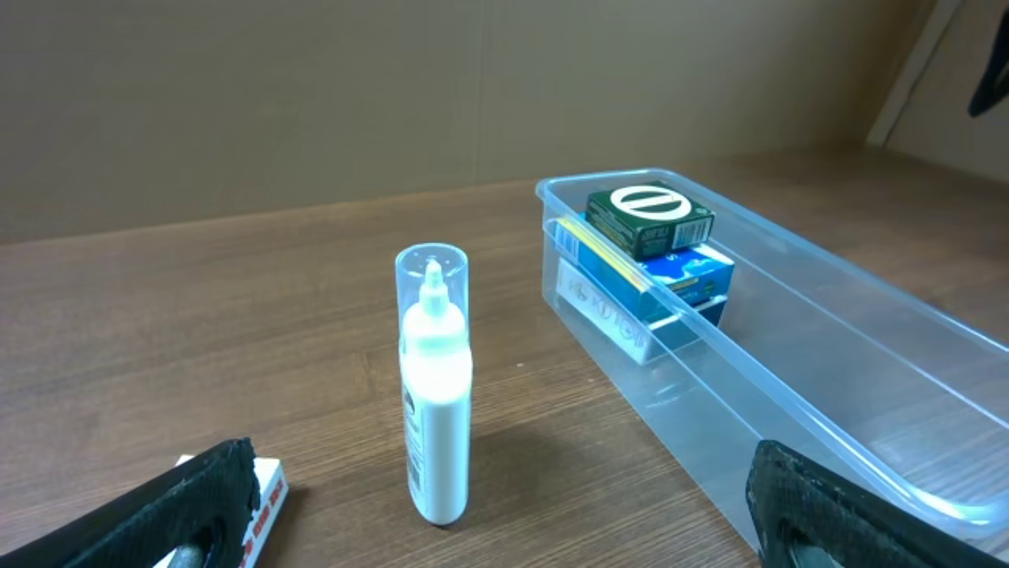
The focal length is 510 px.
Q: Which way, left or right, should the small white bottle be dragged across the image to reach the container at pixel [836, 369]?
A: right
Q: Is the small white bottle narrow enough relative to a 5 cm gripper opening? Yes or no?
A: Yes
Q: In comparison with the small white bottle, is the green box at pixel [653, 221] positioned left or right in the photo?
A: right
Q: Using the container at pixel [836, 369] as the baseline, is the small white bottle closer to the camera or farther from it?
A: closer
Q: To get to the small white bottle, which way along the depth axis does the green box at pixel [653, 221] move, closer to the camera or farther from it?
A: closer
Q: To get to the container at pixel [836, 369], what vertical direction in the photo does the small white bottle need to move in?
A: down
Q: Tell me whether the green box at pixel [653, 221] needs to go down or up in the image to reach the container at pixel [836, 369].
A: down
